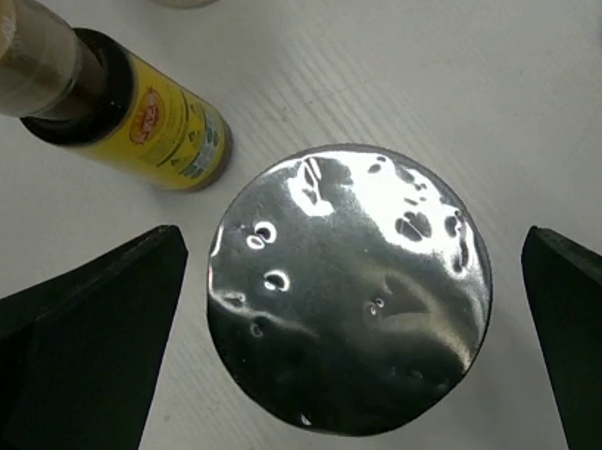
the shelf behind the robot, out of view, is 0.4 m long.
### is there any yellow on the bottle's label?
yes, the bottle's label is mostly yellow.

### Give the lateral move that would center the gripper on the tan-capped bottle at (61, 88). In cm, please.
Best guess: 7.1 cm left.

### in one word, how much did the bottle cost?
unknown

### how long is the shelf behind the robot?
the shelf is 0.4 m long.

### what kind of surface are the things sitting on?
they're on a pale, whitish surface with faint streaks.

